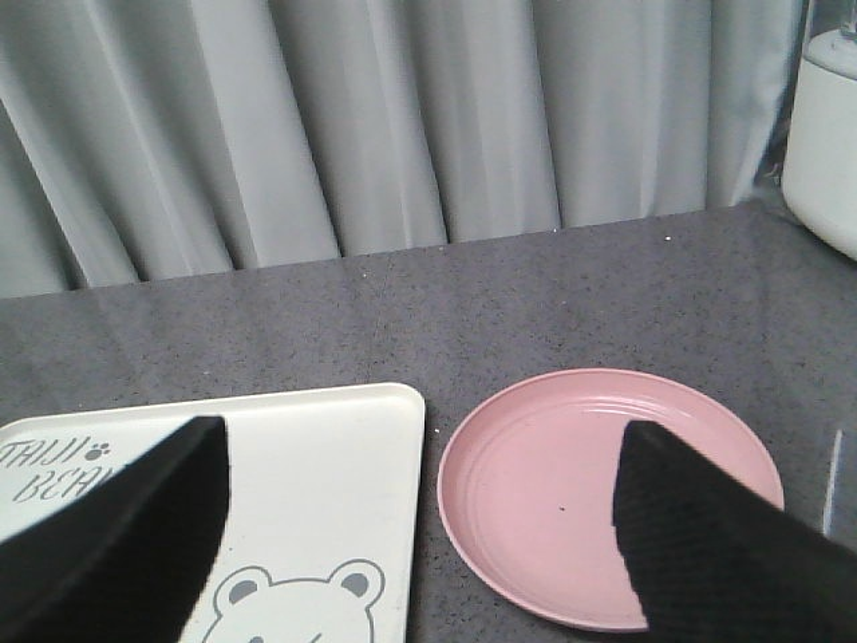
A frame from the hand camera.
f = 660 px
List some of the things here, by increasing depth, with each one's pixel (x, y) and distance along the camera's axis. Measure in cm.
1. white bear tray: [316, 545]; 42.7 cm
2. pink plate: [526, 481]; 43.8 cm
3. gray curtain: [150, 139]; 70.1 cm

